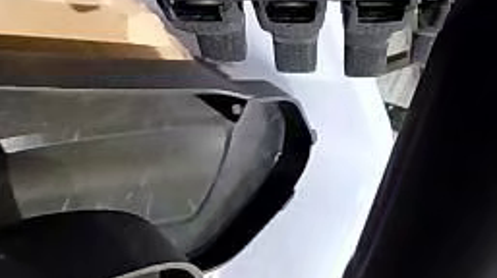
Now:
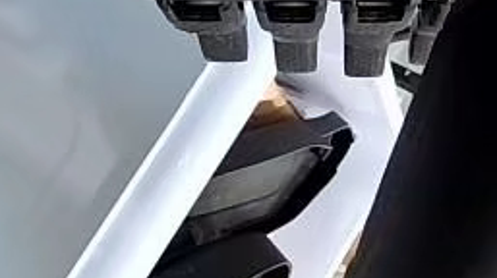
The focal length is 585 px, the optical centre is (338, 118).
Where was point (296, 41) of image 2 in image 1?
on the gripper
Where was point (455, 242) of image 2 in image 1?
on the gripper
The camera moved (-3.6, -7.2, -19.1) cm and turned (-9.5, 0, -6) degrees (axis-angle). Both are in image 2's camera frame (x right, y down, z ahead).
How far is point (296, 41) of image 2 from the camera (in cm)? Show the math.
In image 1: it moves with the camera, so can't triangulate
Depth by eye ≈ 14.2 cm
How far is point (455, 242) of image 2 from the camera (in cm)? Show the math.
In image 1: it moves with the camera, so can't triangulate
Depth by eye ≈ 5.7 cm
